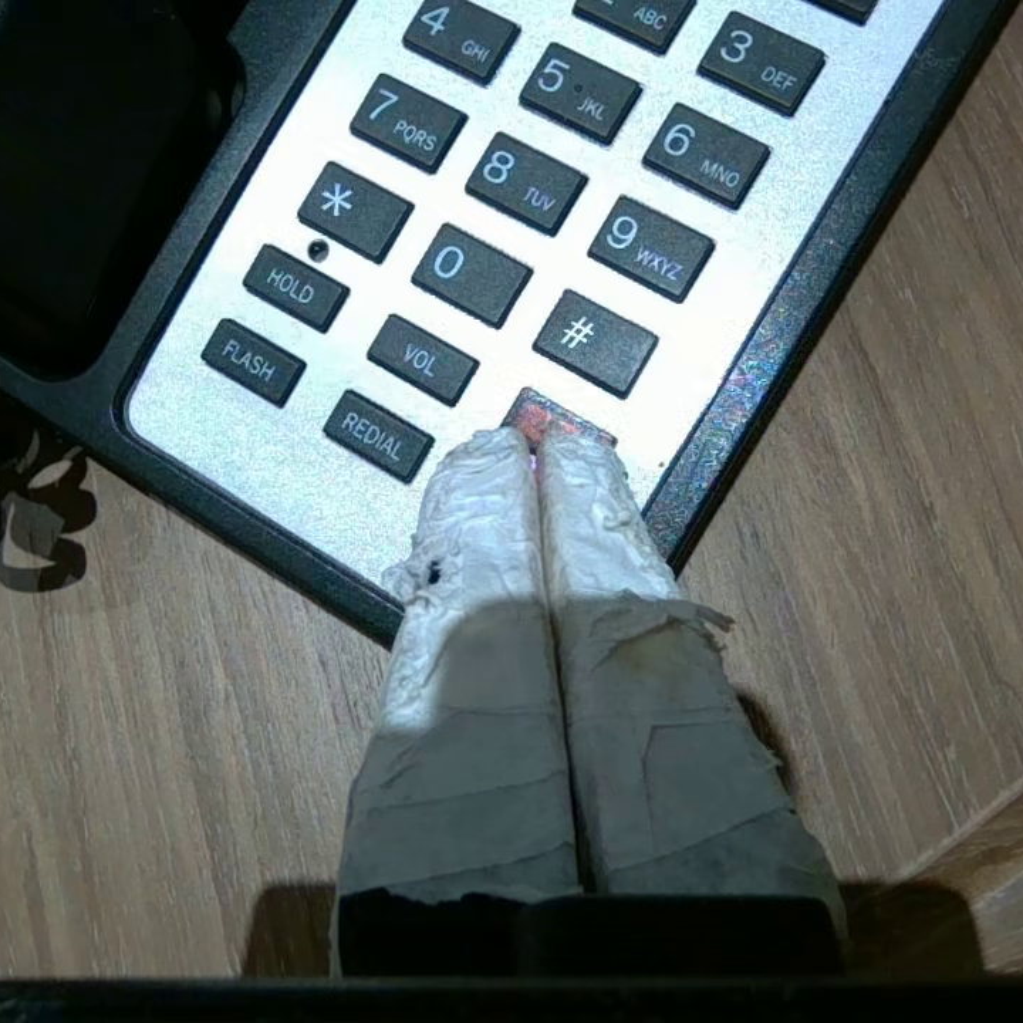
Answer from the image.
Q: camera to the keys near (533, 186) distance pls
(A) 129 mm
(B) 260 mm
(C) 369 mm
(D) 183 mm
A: A
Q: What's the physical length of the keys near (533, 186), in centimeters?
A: 1.5 cm.
